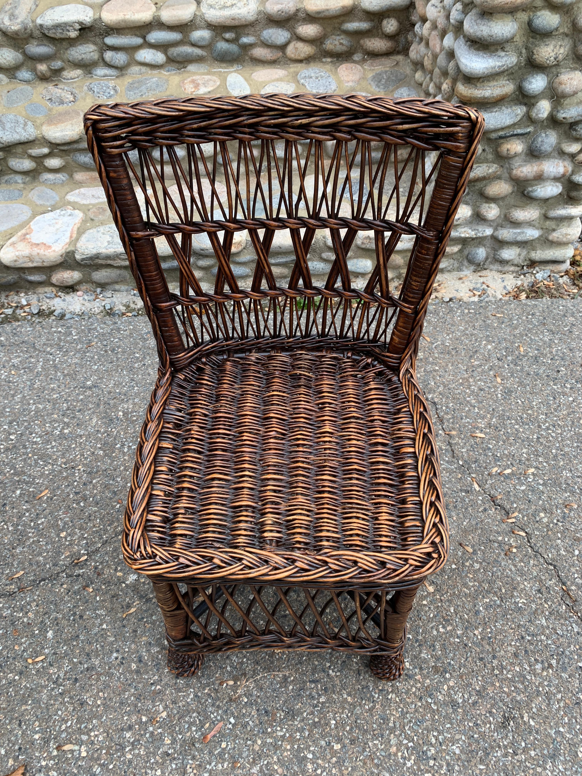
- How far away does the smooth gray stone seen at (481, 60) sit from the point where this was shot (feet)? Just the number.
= 5.4
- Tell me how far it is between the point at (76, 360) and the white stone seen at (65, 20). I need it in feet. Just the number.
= 3.2
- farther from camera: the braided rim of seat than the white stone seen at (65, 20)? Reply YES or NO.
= NO
